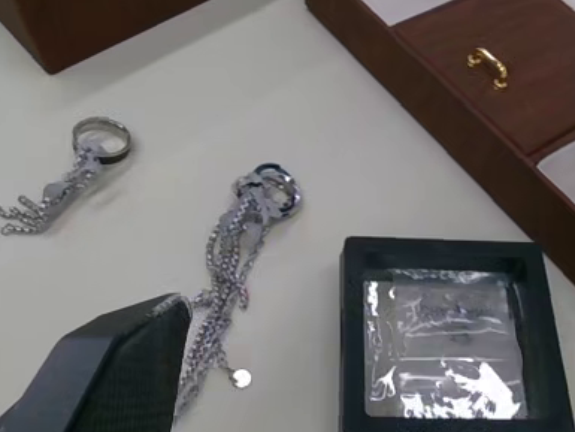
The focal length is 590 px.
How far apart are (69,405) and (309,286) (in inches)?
5.84

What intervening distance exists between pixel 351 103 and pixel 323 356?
118mm

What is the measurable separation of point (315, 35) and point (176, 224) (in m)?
0.122

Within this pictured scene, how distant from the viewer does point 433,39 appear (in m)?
0.241

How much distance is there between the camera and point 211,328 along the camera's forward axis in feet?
0.657

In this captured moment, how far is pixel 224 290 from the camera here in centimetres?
20.9

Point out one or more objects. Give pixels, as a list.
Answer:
- thinner chain (56,204)

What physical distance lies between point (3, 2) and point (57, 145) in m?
0.066

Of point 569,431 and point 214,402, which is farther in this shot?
point 214,402

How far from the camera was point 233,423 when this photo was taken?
0.183 meters

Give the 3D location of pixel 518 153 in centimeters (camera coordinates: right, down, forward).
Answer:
(8.4, -2.3, 20.7)

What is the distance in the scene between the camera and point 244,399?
0.187 meters

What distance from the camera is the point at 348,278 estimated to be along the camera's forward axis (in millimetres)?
193

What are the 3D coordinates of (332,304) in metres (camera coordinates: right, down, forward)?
(0.016, 0.032, 0.207)

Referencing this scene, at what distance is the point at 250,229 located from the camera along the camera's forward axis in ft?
0.716

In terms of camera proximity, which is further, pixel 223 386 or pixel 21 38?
pixel 21 38

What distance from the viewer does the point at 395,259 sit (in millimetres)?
200

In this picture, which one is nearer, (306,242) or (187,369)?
(187,369)
